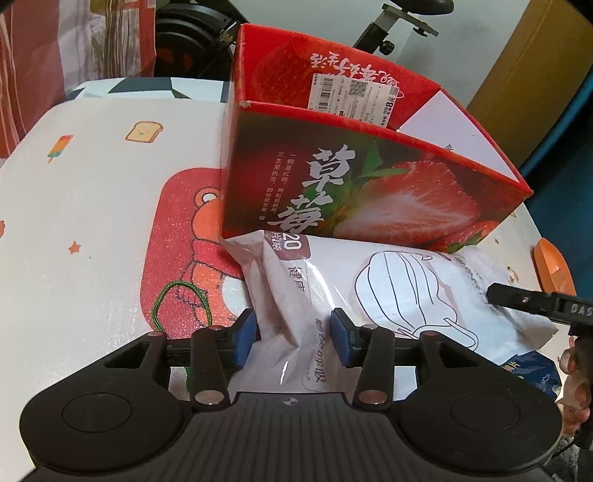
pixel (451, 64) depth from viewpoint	642 mm
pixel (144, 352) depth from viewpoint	84 mm
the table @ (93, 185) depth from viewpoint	220 mm
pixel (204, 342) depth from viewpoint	89 mm
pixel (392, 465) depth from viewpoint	38 mm
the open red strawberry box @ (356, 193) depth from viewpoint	191 mm
